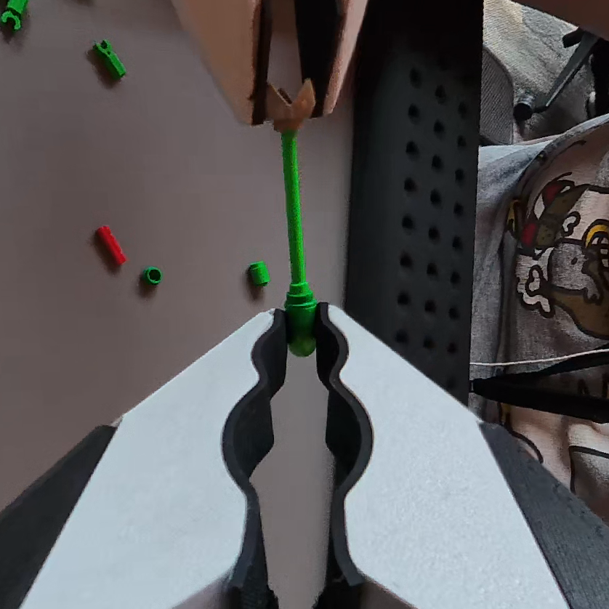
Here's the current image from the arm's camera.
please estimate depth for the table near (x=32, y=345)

About 212mm.

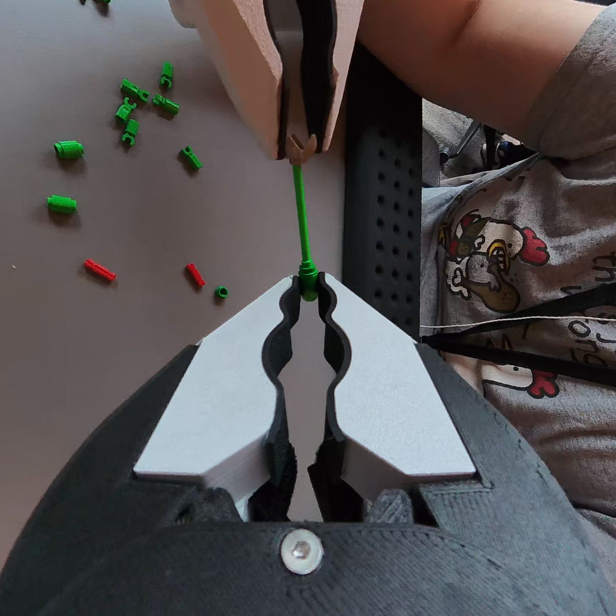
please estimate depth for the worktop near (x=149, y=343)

About 202mm.

